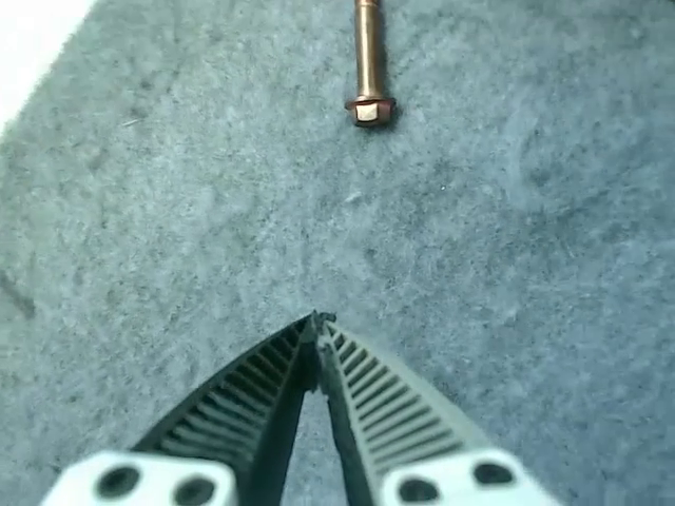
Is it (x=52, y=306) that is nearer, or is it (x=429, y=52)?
(x=429, y=52)

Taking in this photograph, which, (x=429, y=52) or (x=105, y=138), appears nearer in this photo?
(x=429, y=52)

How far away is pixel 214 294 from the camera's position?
0.23m

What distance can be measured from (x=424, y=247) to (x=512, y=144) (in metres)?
0.05

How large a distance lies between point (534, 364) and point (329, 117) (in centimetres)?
13.6

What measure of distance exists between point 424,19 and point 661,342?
0.16 metres

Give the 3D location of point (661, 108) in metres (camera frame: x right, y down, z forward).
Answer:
(0.120, -0.053, 0.176)

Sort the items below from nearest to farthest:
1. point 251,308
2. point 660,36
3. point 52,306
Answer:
point 660,36
point 251,308
point 52,306

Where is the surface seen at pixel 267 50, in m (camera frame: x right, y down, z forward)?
(-0.030, -0.086, 0.204)

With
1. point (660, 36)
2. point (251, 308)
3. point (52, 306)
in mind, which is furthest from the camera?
point (52, 306)

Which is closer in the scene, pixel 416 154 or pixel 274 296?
pixel 416 154

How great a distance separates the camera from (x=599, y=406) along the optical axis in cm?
20.1

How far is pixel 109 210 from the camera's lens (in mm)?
230

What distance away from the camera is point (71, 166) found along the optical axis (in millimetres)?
231

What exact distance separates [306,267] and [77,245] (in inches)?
4.63

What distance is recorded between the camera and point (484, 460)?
2.93 inches

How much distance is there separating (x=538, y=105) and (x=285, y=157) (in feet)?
0.34

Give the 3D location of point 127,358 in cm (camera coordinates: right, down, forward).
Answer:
(-10.7, 5.4, 24.2)

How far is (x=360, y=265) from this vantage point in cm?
20.9

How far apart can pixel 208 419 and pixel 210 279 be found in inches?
5.58

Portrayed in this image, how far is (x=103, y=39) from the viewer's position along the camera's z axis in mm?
219

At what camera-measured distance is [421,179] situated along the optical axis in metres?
0.20

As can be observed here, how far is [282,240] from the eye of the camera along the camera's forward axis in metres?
0.21
